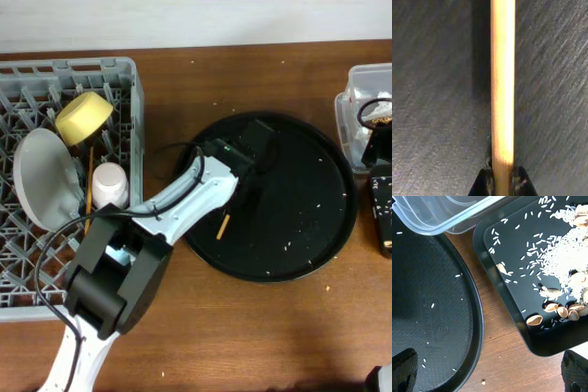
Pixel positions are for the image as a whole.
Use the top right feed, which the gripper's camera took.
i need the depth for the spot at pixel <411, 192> Relative to the camera, the spot at pixel <411, 192> sits at a depth of 103 mm.
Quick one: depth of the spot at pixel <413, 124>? Measured from the camera, the spot at pixel <413, 124> is 95 mm away.
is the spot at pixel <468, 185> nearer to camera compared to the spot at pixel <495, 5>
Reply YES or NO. NO
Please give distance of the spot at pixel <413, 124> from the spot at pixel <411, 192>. From the spot at pixel <413, 124> to the spot at pixel <411, 192> it is 26 mm.
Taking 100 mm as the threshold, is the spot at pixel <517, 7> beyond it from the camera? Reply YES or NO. NO
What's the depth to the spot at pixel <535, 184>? In camera coordinates, the spot at pixel <535, 184> has a depth of 101 mm.
